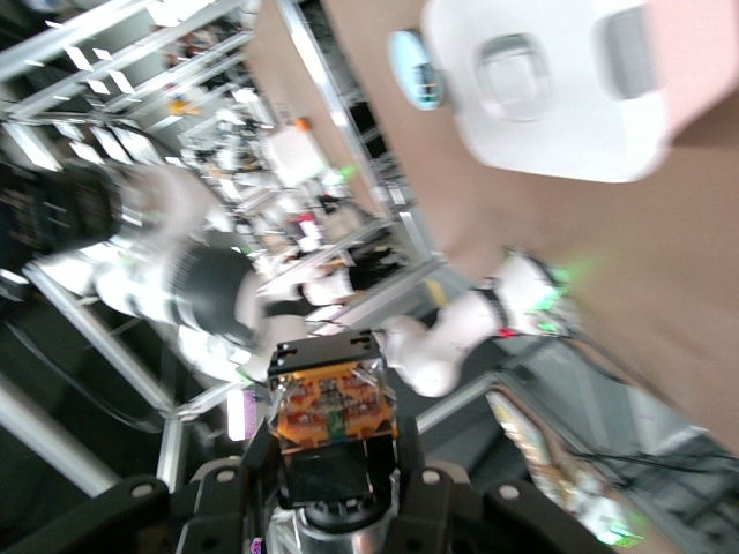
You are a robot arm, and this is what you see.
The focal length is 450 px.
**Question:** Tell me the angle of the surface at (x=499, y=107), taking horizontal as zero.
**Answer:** 3°.

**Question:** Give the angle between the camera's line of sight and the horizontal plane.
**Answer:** 6°.

